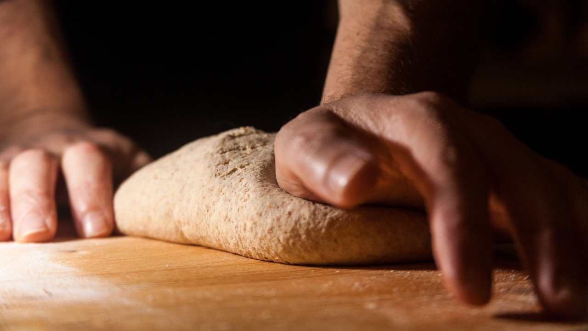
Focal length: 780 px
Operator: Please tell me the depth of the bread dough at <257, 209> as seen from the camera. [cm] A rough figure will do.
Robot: ~50cm
